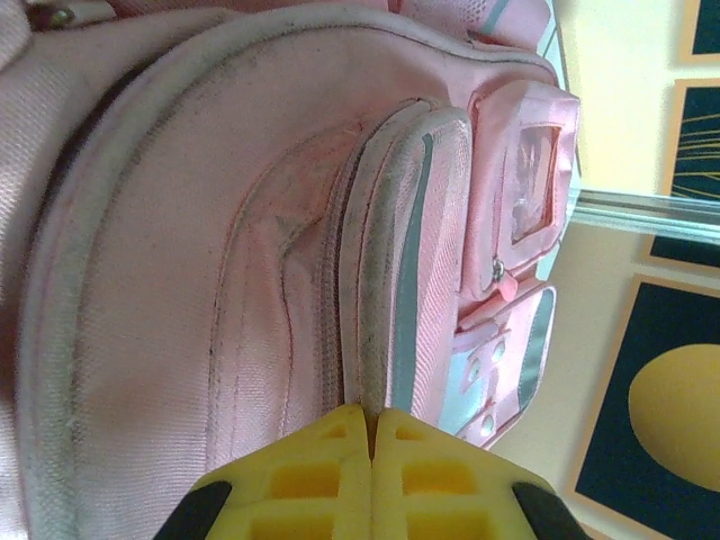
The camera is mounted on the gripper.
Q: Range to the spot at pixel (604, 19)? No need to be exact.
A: About 43 centimeters from the camera.
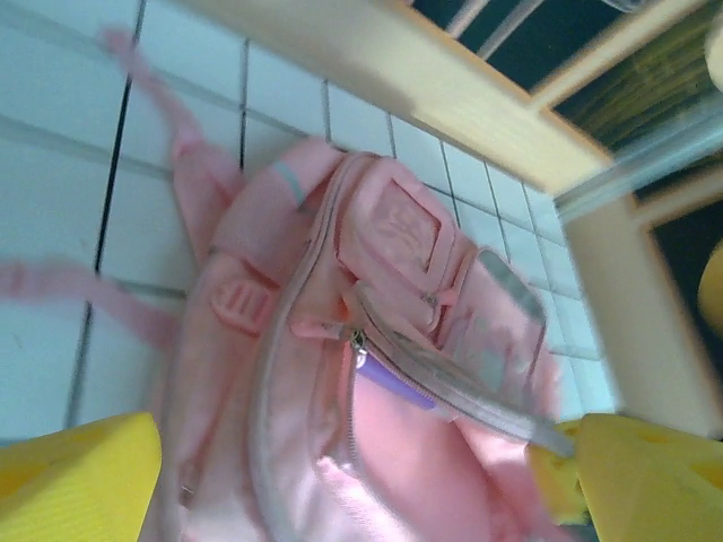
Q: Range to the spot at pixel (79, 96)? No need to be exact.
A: About 33 centimeters from the camera.
